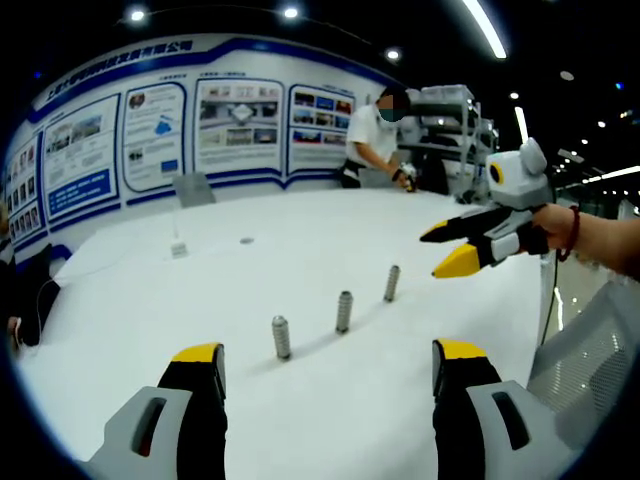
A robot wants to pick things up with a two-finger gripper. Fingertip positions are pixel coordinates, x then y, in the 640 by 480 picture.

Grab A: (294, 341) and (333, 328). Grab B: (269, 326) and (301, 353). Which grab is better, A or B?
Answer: B

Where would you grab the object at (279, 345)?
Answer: [[269, 346], [293, 336]]

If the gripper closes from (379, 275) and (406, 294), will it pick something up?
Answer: Yes

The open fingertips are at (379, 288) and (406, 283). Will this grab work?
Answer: Yes

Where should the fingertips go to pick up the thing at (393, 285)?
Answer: [[381, 288], [402, 281]]

